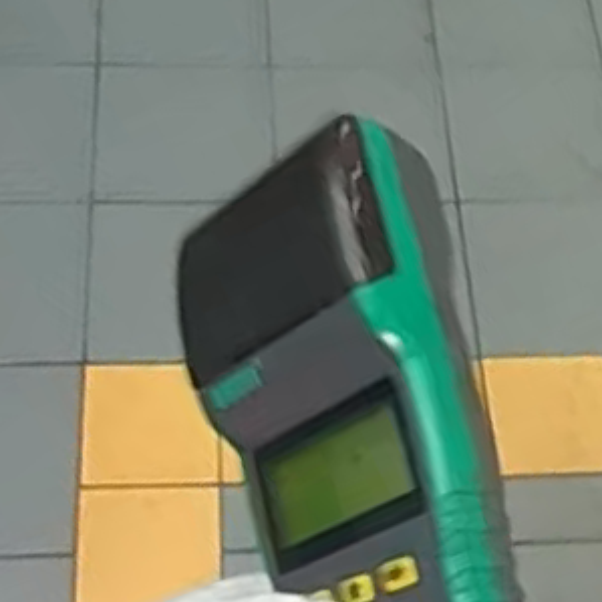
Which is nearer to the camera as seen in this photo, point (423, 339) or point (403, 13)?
point (423, 339)

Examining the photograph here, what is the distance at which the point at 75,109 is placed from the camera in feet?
7.197

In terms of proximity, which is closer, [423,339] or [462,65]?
[423,339]

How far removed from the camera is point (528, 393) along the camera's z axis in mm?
1851

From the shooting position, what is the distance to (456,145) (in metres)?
2.128

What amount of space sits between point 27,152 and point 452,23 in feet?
2.648

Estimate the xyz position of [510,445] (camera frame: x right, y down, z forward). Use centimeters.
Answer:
(32.0, 22.1, 179.3)

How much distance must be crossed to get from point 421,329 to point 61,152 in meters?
1.833

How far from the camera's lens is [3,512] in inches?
76.34

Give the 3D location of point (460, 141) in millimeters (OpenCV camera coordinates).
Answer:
(284, -283, 2133)

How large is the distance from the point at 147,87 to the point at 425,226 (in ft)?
6.315

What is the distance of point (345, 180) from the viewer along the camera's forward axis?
0.395 metres

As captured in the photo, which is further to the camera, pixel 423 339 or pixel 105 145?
pixel 105 145

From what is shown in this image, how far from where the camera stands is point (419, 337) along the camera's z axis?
36.7 cm

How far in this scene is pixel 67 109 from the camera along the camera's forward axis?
2197mm

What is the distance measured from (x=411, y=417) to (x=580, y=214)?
182.0 centimetres

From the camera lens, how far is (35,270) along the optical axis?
2.077 meters

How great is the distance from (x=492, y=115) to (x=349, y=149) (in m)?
1.826

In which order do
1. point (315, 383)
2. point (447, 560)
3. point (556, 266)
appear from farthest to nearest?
point (556, 266) > point (315, 383) > point (447, 560)

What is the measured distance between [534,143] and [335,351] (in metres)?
1.845

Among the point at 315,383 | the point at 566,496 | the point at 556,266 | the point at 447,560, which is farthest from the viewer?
the point at 556,266

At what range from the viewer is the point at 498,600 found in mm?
339

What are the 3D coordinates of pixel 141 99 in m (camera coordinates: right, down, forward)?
(-0.299, -0.377, 2.261)
